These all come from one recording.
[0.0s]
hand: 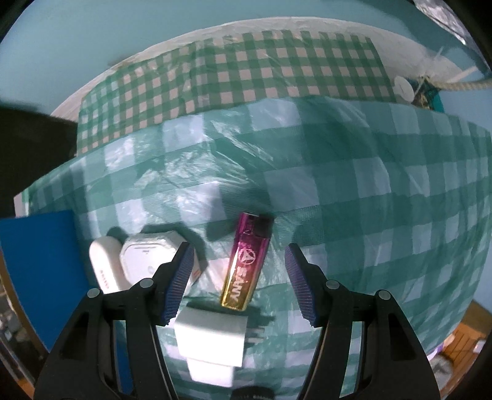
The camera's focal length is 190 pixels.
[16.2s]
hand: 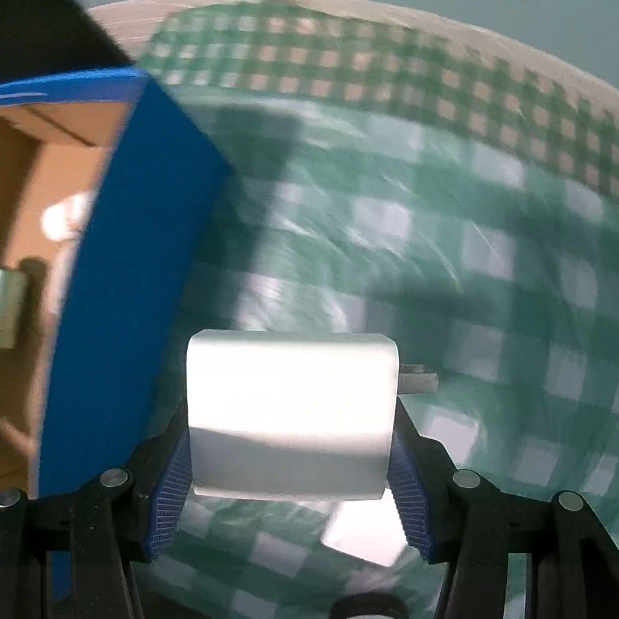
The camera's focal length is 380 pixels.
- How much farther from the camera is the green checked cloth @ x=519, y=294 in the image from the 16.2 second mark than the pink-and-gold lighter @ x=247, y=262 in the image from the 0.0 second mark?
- 69 mm.
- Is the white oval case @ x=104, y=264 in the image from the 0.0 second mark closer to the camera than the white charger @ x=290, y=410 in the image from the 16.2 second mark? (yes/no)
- No.
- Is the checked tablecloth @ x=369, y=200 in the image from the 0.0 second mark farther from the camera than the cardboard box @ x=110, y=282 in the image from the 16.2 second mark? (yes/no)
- No.
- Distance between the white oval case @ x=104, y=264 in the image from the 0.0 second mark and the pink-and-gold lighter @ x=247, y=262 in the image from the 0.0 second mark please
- 124 mm.
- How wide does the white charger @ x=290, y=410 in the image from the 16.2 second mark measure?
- 58 mm.
